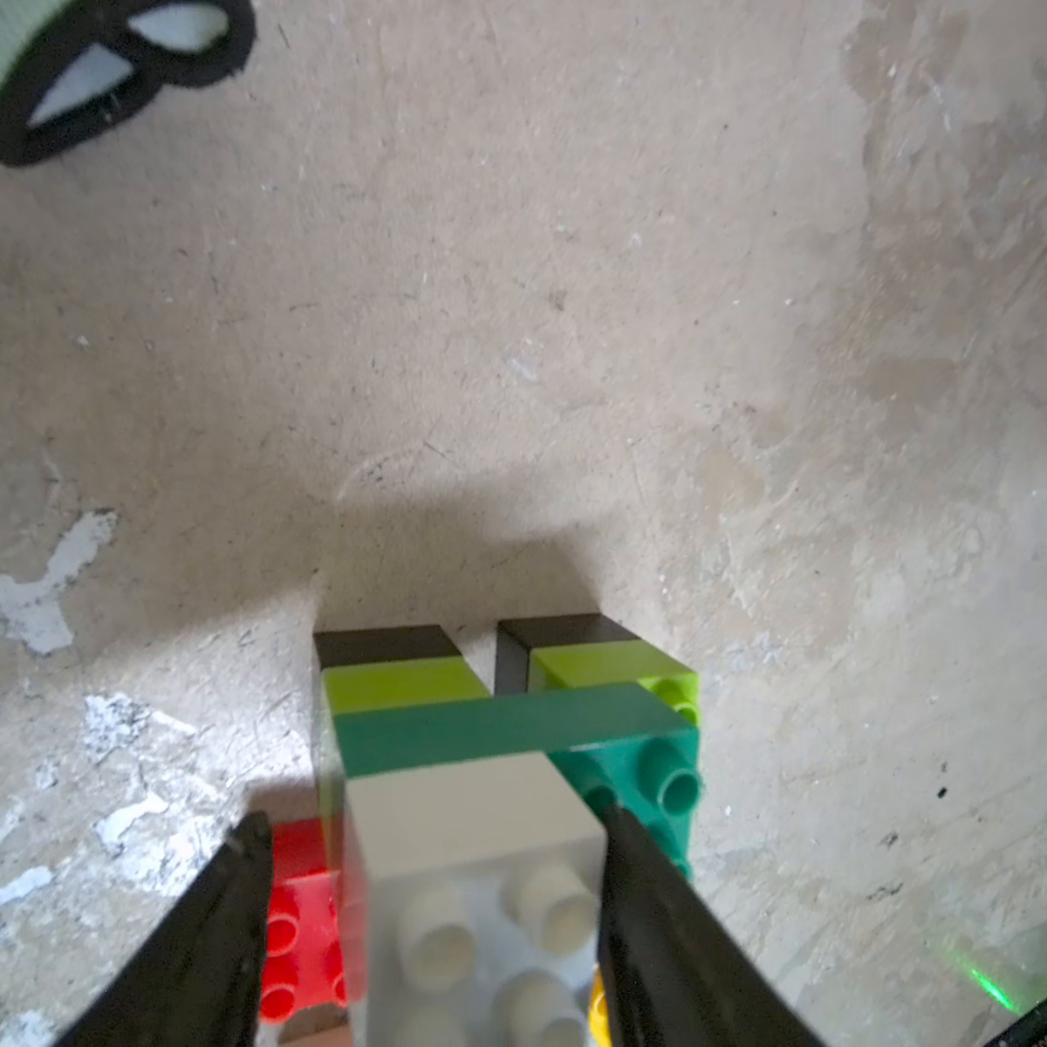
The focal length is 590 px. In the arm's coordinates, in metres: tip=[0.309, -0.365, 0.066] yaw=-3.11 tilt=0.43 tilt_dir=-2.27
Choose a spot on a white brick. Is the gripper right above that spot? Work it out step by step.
White brick: at (472, 843)
Spot straight below the gripper: (441, 846)
Offset right in the picture: about -0.002 m
Offset up in the picture: about 0.014 m
Picture right, in the arm's axes = (cos(yaw), sin(yaw)) = (cos(-3.11), sin(-3.11)) = (-1.000, -0.032)
Picture up, in the arm's axes = (-sin(yaw), cos(yaw)) = (0.032, -1.000)
Move = offset right * picture right + offset up * picture up = -0.002 * (-1.000, -0.032) + 0.014 * (0.032, -1.000) = (0.002, -0.014) m
Target = tip + move = (0.309, -0.365) + (0.002, -0.014) = (0.311, -0.379) m
Distance to move = sqrt(0.002^2 + (-0.014)^2) = 0.014 m
Lined up (within 0.02 m)? 0.014 < 0.02, so yes
